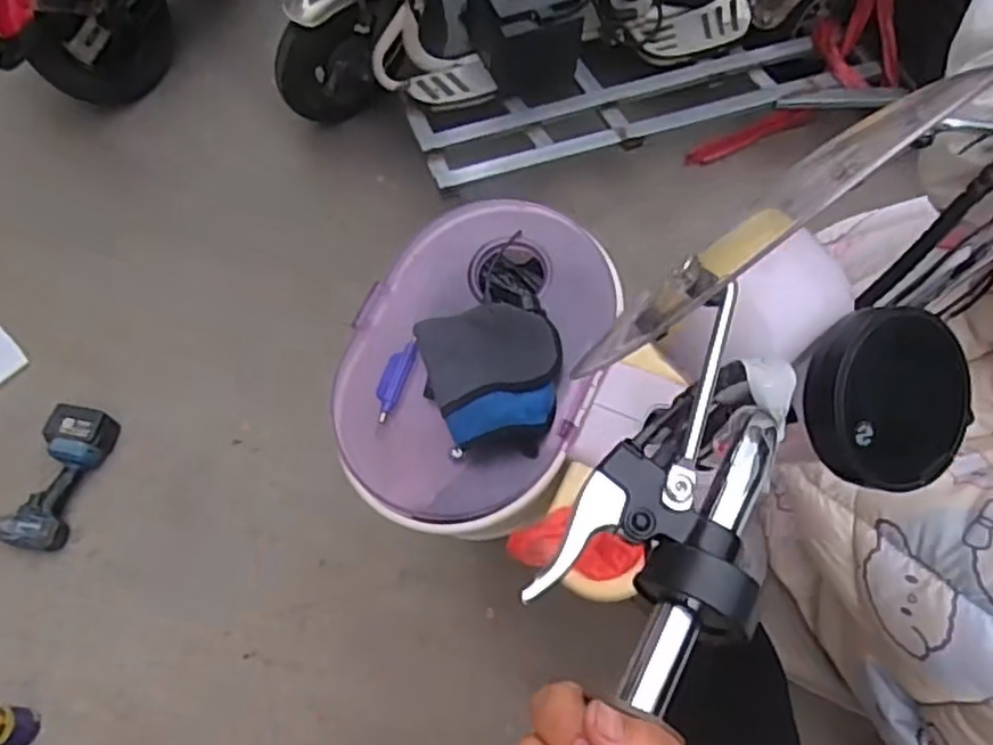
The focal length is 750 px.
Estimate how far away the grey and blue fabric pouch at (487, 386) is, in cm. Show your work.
Edge pixels: (487, 301), (487, 439)
Actual size parallel to the image plane ≈ 13.6 cm
Size in the image = 439 − 301 = 138 px
Distance = focal length × actual size / size in the image = 750 × 13.6 / 138 = 73.9 cm
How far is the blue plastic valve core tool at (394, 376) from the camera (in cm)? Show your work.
Edge pixels: (413, 338), (378, 420)
Actual size parallel to the image plane ≈ 9.0 cm
Size in the image = √((413 − 378)² + (420 − 338)²) = 89 px
Distance = focal length × actual size / size in the image = 750 × 9.0 / 89 = 75.8 cm
